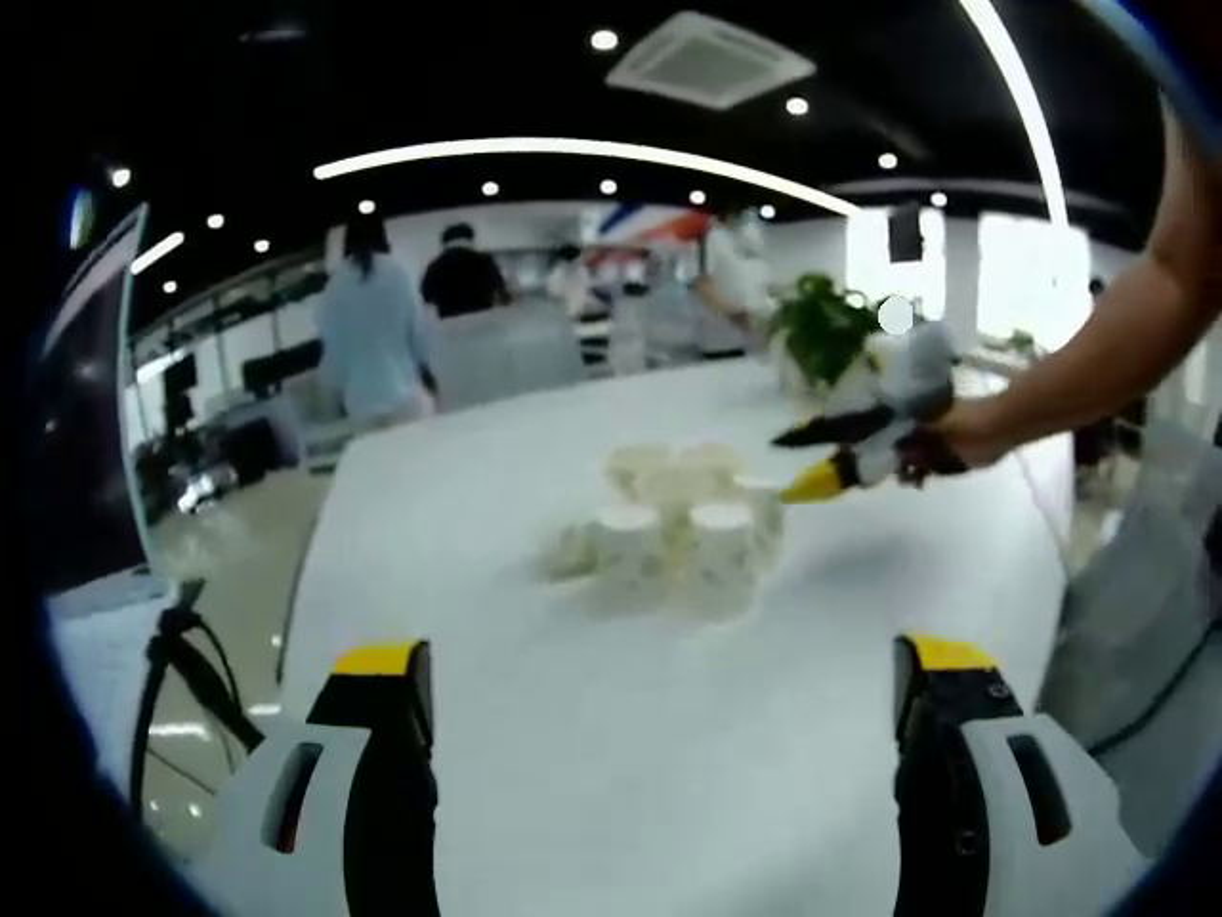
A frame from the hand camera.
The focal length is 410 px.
How wide must the gripper open to fit around the cup at <722, 533>, in centimeters?
Answer: 4.6
Report the depth value at the cup at <722, 533>. Answer in centimeters.
Answer: 29.3
How far from the plant at <825, 325> is the cup at <722, 533>, in centimeters?
Answer: 65.9
